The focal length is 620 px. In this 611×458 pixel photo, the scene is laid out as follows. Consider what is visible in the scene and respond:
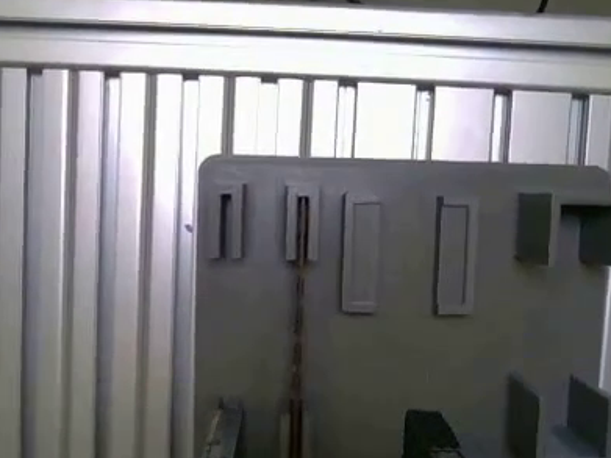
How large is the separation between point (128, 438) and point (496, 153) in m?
0.24

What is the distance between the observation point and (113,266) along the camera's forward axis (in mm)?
315

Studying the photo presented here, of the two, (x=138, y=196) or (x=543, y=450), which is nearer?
(x=543, y=450)

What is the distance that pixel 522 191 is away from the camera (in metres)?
0.31

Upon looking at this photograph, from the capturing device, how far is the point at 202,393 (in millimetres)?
312

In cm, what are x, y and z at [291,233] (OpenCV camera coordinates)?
(-0.7, 0.2, 30.0)

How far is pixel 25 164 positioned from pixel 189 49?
10.3 centimetres

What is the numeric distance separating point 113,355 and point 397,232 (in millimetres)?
160

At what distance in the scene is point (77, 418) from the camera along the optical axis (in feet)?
1.04

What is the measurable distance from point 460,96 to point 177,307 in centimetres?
18.0

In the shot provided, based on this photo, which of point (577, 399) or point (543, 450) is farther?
point (577, 399)

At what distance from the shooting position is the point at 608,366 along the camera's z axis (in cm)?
32.8

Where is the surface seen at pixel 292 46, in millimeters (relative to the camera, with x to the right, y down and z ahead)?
(-7, -92, 313)

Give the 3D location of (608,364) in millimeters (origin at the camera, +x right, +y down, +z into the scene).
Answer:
(158, 71, 328)

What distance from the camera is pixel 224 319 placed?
31.1 cm

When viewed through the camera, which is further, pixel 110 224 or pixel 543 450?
pixel 110 224

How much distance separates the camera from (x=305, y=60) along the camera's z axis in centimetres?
31.3

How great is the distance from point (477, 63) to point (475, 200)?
71mm

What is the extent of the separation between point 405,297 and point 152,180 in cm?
14.2

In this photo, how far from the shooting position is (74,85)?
31.0 cm

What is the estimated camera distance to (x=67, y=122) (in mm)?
310
